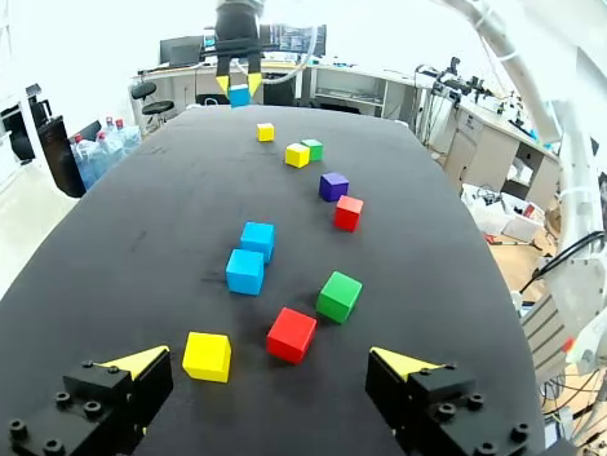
[request] If a robot that mixes up left and right were told to grab the one on the left in this view, which of the yellow cube at pixel x=208, y=350 or the green cube at pixel x=340, y=292 would it grab?
[reply] the green cube
[request] If the green cube at pixel x=340, y=292 were moved to exactly where the purple cube at pixel x=331, y=182 is, would it look smaller in the photo?
[reply] yes
[request] If this photo were mirrored left-to-right, would the yellow cube at pixel x=208, y=350 then appear to the right of the green cube at pixel x=340, y=292?
[reply] yes
[request] If detections are sorted by top-left-origin y in descending order, which comes first, the purple cube at pixel x=331, y=182 or the yellow cube at pixel x=208, y=350?
[reply] the yellow cube
